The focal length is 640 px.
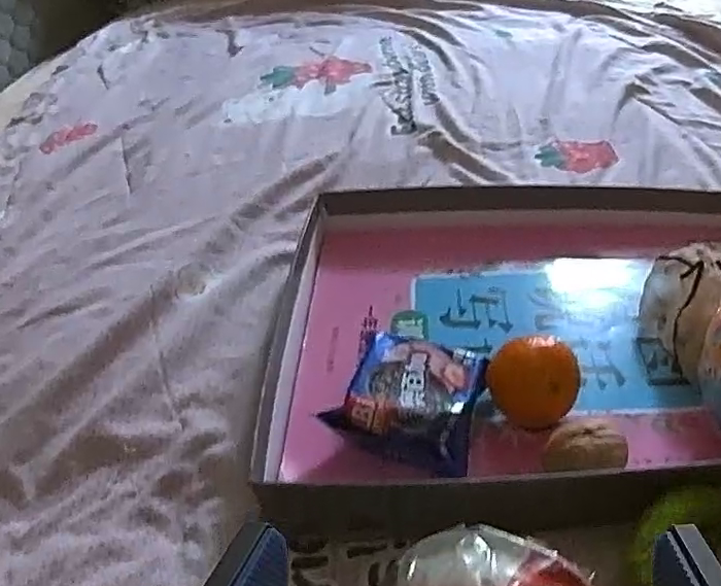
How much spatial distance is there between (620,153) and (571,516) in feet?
1.172

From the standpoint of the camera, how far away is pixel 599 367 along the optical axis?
0.296m

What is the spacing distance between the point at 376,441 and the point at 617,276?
189 mm

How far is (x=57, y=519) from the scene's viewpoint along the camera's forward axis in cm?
26.0

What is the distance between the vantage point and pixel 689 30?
0.725 m

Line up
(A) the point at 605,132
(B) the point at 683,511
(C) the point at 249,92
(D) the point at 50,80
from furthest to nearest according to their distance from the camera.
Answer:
(D) the point at 50,80 → (C) the point at 249,92 → (A) the point at 605,132 → (B) the point at 683,511

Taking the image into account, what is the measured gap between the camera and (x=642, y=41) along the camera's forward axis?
68.6cm

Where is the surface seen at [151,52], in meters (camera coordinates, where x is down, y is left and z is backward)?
(-0.320, 0.285, -0.773)

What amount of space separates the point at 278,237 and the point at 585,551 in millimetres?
275

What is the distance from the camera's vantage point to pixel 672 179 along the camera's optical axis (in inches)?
17.80

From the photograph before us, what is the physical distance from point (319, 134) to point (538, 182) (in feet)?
0.624

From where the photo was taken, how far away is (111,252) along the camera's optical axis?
42.1 cm

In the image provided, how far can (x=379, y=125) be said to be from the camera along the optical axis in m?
0.537

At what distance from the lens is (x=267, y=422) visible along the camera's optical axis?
264 millimetres

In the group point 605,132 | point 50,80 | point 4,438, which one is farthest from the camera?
point 50,80

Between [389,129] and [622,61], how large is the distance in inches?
12.13

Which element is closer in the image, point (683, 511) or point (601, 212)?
point (683, 511)

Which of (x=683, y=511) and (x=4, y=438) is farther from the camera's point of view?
(x=4, y=438)

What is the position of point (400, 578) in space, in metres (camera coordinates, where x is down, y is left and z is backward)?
(0.092, -0.011, -0.191)

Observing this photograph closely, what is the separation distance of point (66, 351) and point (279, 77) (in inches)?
15.86

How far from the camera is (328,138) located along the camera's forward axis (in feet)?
1.727

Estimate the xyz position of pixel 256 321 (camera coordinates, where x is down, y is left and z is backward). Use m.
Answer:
(0.015, 0.058, -0.353)

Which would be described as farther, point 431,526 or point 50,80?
point 50,80
